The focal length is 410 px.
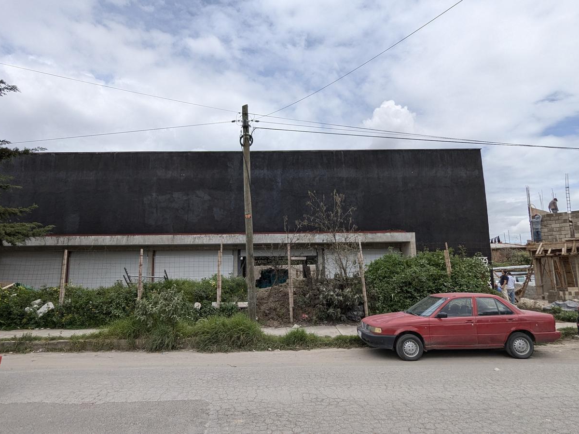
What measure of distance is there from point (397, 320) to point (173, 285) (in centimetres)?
709

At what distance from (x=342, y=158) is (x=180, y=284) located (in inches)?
478

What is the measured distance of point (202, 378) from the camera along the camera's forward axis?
6.84 m

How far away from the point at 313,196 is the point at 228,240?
17.0ft

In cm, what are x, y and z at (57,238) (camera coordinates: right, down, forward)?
(-1045, 99, 1809)

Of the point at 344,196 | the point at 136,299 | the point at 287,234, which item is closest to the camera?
the point at 136,299

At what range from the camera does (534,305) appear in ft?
51.8

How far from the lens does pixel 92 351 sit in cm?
982

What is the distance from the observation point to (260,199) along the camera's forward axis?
21.9m

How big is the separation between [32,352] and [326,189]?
1573 cm

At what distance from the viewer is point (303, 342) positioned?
10.2m

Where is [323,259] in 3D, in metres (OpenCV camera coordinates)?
(1.16, 1.44, 14.08)

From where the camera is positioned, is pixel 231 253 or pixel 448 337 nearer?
pixel 448 337

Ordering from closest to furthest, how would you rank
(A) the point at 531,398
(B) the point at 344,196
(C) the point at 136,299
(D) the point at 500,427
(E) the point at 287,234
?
(D) the point at 500,427 → (A) the point at 531,398 → (C) the point at 136,299 → (E) the point at 287,234 → (B) the point at 344,196

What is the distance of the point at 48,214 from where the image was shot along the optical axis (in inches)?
828

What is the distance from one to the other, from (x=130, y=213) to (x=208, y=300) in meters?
10.5

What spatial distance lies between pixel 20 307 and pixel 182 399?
9.58m

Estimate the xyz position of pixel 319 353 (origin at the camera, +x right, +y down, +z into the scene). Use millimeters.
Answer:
(670, 3122, 9427)

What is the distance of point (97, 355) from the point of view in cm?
938

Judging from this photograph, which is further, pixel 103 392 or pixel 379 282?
pixel 379 282

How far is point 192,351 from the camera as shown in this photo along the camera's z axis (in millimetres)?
9709

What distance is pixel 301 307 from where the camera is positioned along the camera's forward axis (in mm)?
13059

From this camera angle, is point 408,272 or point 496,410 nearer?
point 496,410
